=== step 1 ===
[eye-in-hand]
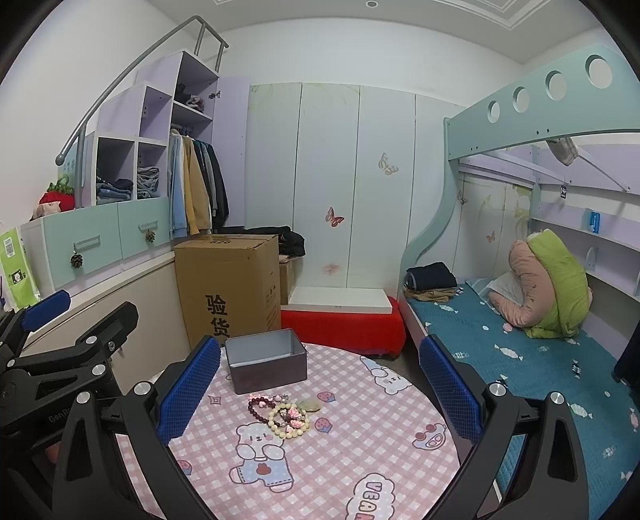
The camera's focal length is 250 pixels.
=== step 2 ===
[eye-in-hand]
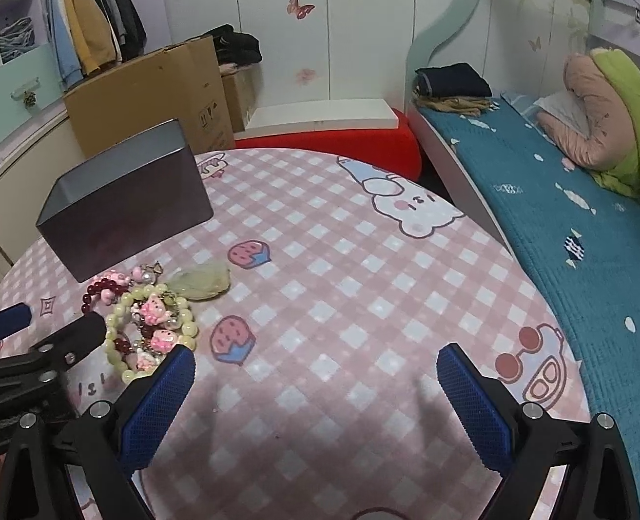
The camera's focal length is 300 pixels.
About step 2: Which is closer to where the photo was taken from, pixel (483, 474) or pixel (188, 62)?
Pixel (483, 474) is closer.

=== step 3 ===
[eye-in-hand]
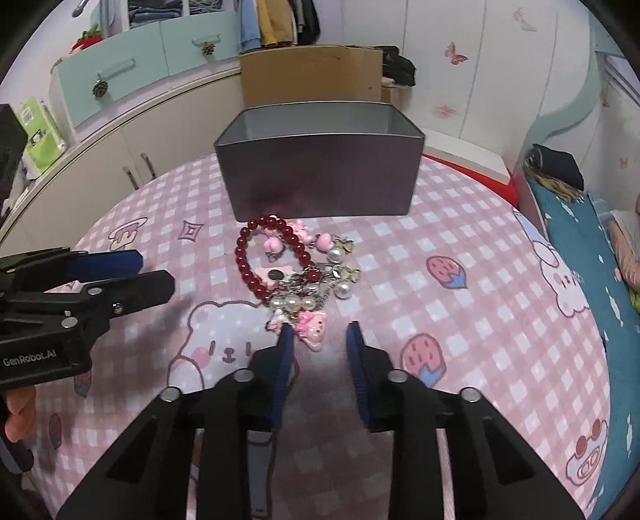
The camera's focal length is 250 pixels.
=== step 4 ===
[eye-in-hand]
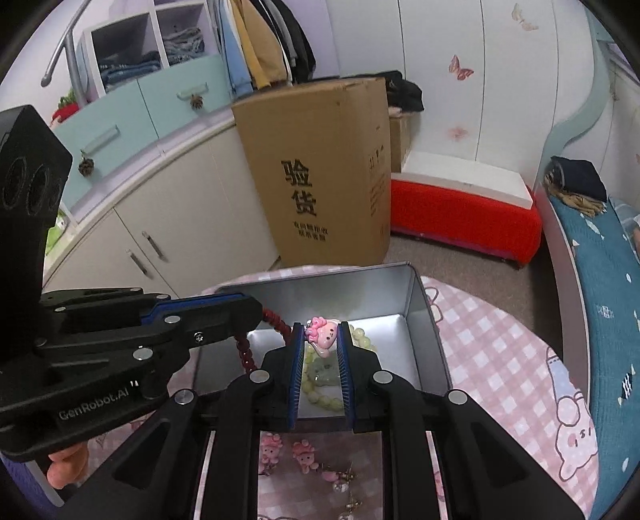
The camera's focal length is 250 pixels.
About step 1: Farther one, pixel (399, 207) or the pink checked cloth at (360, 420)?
My answer is pixel (399, 207).

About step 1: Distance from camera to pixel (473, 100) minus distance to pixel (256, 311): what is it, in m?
By about 0.25 meters.

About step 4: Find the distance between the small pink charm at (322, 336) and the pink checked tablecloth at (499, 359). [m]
They're about 0.16 meters apart.

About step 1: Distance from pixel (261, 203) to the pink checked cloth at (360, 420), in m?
Just about 1.55 meters.

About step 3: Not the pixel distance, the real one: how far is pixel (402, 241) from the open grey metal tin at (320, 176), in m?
I get 0.07 meters.

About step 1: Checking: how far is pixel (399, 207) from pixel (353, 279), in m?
About 0.61 meters.

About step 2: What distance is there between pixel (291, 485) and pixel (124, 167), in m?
Roughly 0.30 meters in a straight line.

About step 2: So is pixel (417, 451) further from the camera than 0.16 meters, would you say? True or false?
False.

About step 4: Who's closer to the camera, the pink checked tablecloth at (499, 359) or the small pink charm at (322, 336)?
The small pink charm is nearer the lens.

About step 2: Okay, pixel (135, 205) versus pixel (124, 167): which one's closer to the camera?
Pixel (135, 205), I think.

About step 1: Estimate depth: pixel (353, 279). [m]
Close to 1.77 meters.

